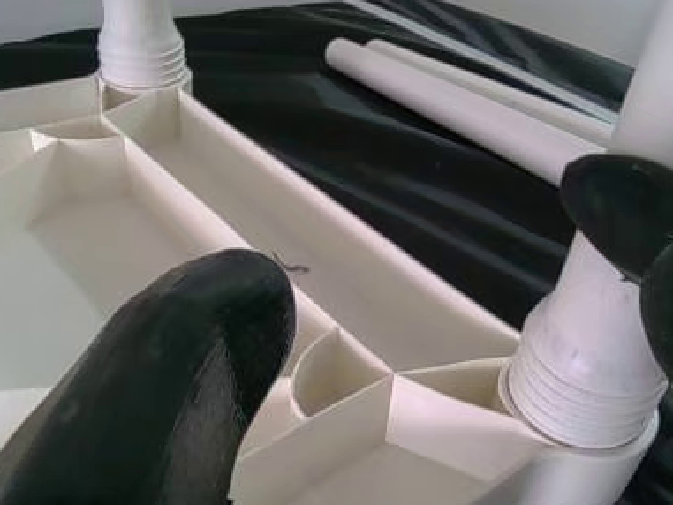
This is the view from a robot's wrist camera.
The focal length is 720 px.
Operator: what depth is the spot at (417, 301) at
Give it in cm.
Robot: Somewhere near 29 centimetres.
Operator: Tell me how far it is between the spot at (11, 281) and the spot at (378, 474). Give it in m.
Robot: Best guess: 0.18 metres.
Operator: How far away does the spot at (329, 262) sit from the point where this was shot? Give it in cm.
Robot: I'd say 32 centimetres.
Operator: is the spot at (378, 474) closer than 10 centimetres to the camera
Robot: No.
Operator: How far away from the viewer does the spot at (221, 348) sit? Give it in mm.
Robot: It's about 78 millimetres away.
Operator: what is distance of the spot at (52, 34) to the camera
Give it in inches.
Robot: Roughly 21 inches.
